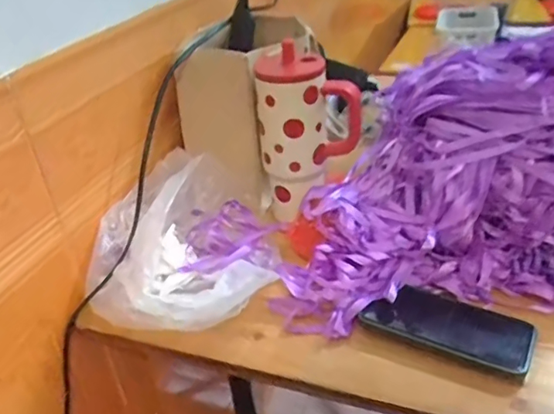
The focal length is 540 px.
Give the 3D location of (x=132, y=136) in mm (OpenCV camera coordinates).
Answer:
(-185, -91, 688)

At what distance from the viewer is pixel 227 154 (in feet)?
2.481

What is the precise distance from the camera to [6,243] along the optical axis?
1.700ft

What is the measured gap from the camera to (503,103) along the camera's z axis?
602 millimetres

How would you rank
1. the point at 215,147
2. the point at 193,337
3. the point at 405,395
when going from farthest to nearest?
the point at 215,147 → the point at 193,337 → the point at 405,395

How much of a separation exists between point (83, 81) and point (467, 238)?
458 mm

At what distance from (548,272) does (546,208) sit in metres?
0.074

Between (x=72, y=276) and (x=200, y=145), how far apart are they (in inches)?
10.19

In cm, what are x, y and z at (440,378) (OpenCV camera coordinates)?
(15.4, 16.1, 50.4)

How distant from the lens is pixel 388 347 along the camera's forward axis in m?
0.538

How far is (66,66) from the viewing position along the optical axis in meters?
0.567

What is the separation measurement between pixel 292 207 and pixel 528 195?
294mm

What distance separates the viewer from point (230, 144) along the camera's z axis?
2.436 ft

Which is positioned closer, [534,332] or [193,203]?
[534,332]

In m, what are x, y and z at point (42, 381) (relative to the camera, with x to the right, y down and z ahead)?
(-0.260, 0.194, 0.594)

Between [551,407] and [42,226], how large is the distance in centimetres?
51.9

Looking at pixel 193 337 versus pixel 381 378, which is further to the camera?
pixel 193 337

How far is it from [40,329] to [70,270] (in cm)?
6.9

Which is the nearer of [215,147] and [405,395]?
[405,395]

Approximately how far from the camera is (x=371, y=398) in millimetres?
493

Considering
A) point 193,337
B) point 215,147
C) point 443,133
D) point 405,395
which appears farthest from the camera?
point 215,147

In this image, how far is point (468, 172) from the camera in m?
0.591

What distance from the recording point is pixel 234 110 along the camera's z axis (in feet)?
2.317
